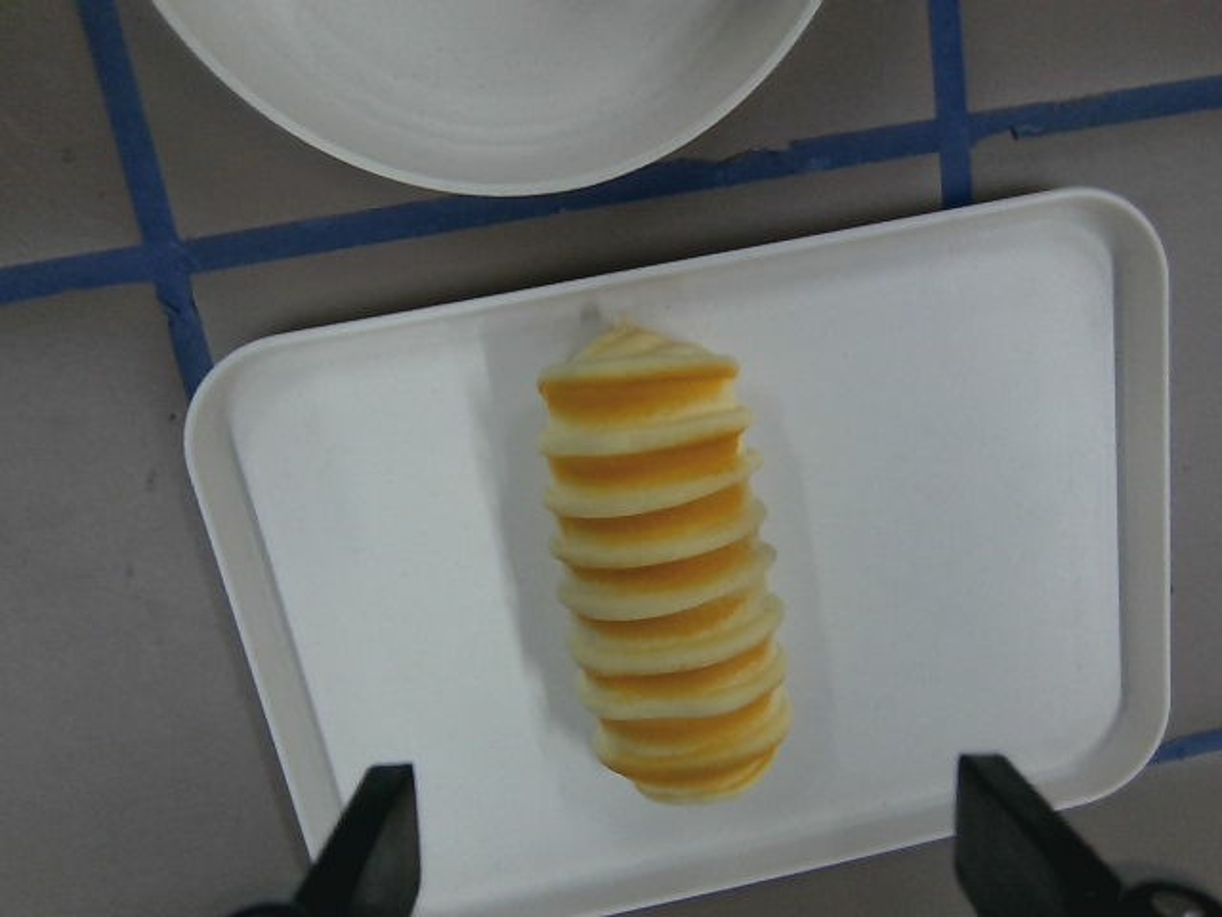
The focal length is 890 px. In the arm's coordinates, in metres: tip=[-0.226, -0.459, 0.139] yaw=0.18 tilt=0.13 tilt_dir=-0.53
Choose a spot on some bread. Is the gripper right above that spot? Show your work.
Bread: at (659, 591)
Where the gripper would land: (622, 594)
Error right in the picture ~ 0.010 m
Error up in the picture ~ 0.001 m
Picture right, in the arm's axes = (cos(yaw), sin(yaw)) = (cos(0.18), sin(0.18)) = (0.984, 0.179)
Picture up, in the arm's axes = (-sin(yaw), cos(yaw)) = (-0.179, 0.984)
Move = error right * picture right + error up * picture up = 0.010 * (0.984, 0.179) + 0.001 * (-0.179, 0.984) = (0.010, 0.003) m
New position = tip + move = (-0.226, -0.459) + (0.010, 0.003) = (-0.216, -0.456) m
Distance to move = sqrt(0.010**2 + 0.003**2) = 0.010 m
Lined up (within 0.02 m)? 0.010 < 0.02, so yes
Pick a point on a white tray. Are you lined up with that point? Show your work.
White tray: at (953, 478)
Where the gripper would land: (622, 594)
Error right in the picture ~ 0.117 m
Error up in the picture ~ 0.020 m
Picture right, in the arm's axes = (cos(yaw), sin(yaw)) = (cos(0.18), sin(0.18)) = (0.984, 0.179)
Picture up, in the arm's axes = (-sin(yaw), cos(yaw)) = (-0.179, 0.984)
Move = error right * picture right + error up * picture up = 0.117 * (0.984, 0.179) + 0.020 * (-0.179, 0.984) = (0.112, 0.041) m
New position = tip + move = (-0.226, -0.459) + (0.112, 0.041) = (-0.114, -0.418) m
Distance to move = sqrt(0.112**2 + 0.041**2) = 0.119 m
Lined up (within 0.02 m)? 0.119 >= 0.02, so no
